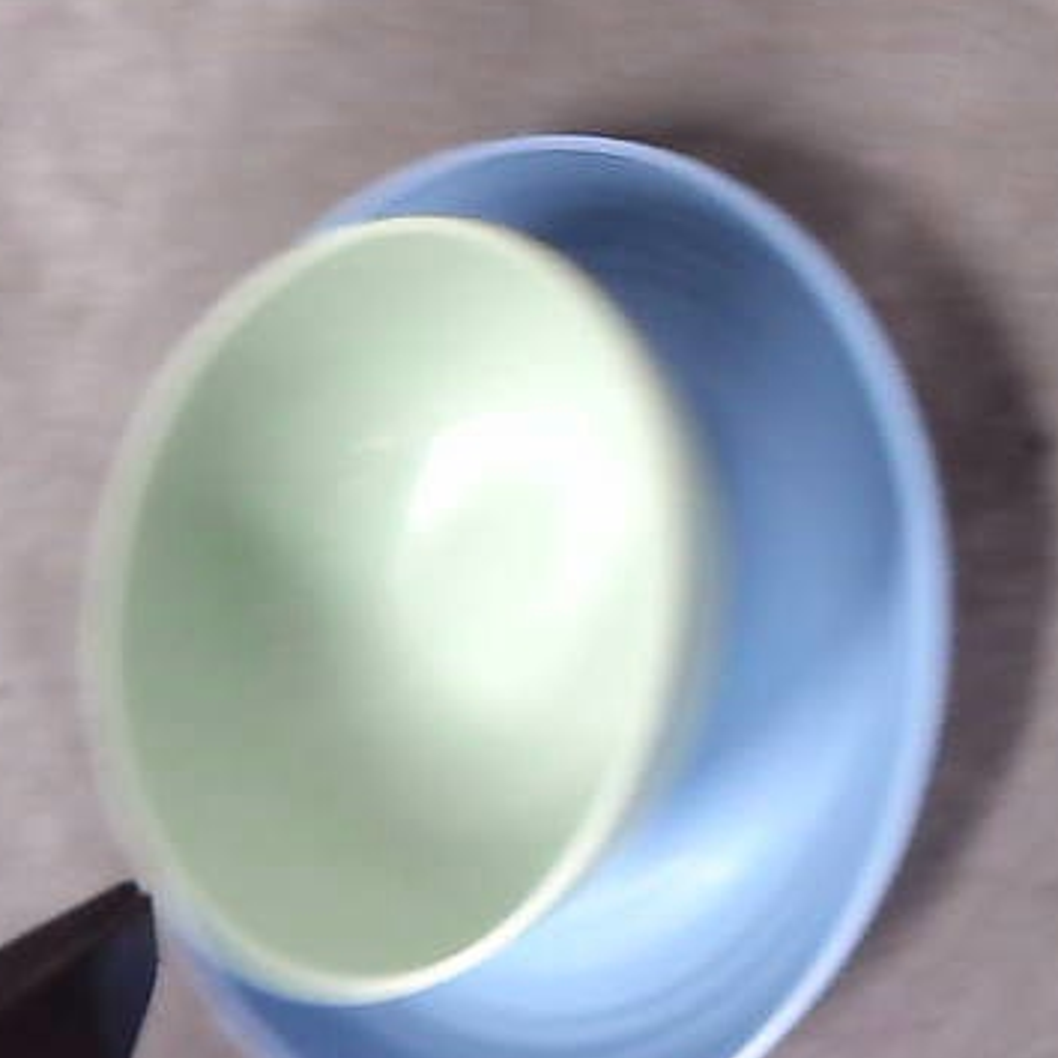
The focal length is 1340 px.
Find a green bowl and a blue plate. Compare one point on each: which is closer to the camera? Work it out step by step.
Green bowl: at (396, 590), depth: about 30.2 cm
Blue plate: at (667, 975), depth: about 26.4 cm
Compare the depths: 26.4 < 30.2
Closer: blue plate
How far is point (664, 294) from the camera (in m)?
0.276
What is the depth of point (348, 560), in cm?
30.1
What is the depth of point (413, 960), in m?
0.231
